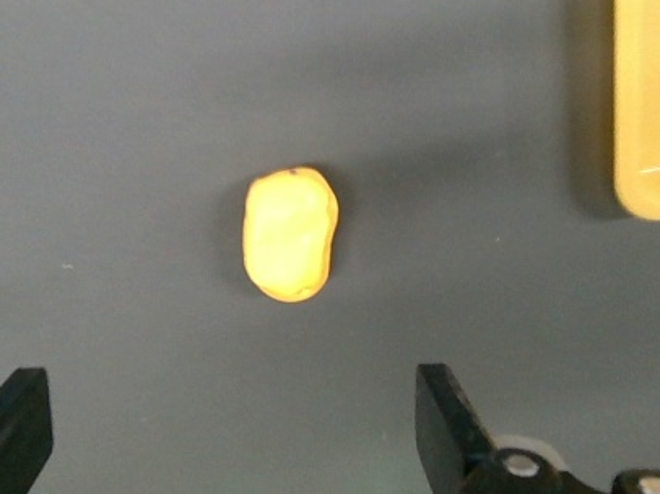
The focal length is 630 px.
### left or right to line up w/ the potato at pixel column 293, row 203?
right

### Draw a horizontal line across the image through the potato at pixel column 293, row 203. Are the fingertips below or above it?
below

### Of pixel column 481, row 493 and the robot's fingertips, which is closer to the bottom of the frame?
pixel column 481, row 493

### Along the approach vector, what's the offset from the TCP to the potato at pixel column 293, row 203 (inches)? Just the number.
9.2

